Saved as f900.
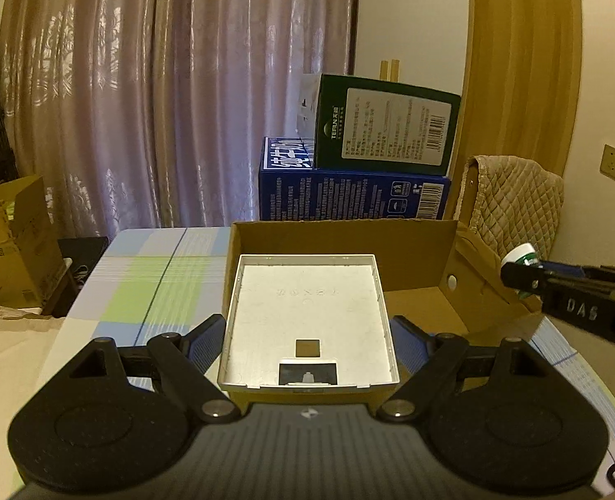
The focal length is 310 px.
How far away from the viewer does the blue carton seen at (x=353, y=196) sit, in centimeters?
41.8
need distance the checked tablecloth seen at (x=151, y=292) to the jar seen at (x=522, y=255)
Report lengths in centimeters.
48.4
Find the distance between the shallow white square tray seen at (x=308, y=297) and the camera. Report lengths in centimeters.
16.4
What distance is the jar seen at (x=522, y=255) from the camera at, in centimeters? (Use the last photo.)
18.7
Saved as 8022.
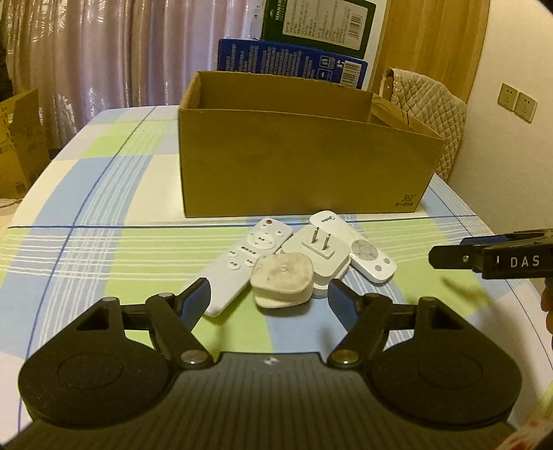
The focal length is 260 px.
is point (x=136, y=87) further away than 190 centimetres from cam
No
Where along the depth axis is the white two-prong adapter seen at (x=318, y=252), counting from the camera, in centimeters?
23.7
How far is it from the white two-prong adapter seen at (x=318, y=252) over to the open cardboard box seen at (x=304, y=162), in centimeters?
9.6
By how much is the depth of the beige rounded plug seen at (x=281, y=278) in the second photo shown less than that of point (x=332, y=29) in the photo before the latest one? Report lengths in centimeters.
92.6
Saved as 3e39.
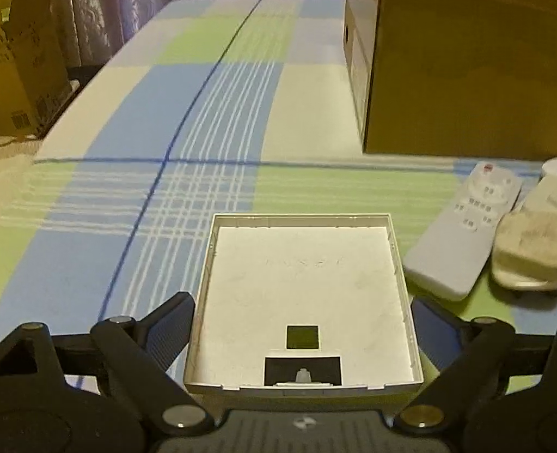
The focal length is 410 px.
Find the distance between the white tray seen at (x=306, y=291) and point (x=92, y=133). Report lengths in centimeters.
26.8
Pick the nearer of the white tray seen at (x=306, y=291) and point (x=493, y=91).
white tray seen at (x=306, y=291)
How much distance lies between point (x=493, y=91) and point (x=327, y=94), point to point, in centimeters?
16.0
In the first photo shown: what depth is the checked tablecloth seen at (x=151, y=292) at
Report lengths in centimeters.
44.3
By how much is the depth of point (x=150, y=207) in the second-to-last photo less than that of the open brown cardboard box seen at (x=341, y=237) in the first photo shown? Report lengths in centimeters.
11.6
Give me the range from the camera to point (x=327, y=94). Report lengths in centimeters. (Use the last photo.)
36.2
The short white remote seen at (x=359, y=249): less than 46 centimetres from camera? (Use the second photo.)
Yes
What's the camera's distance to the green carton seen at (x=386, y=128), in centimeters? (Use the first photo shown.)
37.4
